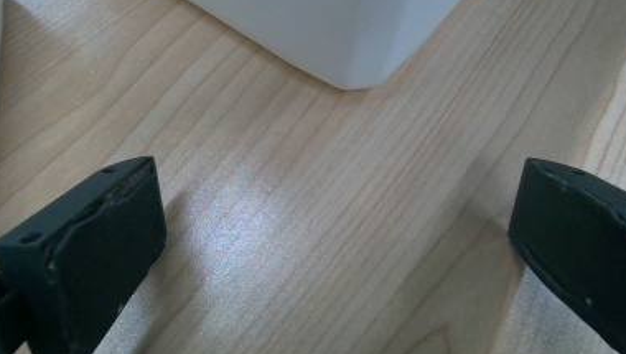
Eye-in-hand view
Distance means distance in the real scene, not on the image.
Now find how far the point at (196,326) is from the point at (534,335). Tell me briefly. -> ~85 mm
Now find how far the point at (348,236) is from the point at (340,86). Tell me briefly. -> ~46 mm
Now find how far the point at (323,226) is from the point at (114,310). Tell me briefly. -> ~53 mm
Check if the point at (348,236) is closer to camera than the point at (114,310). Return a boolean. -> false
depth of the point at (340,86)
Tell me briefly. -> The depth is 110 mm.
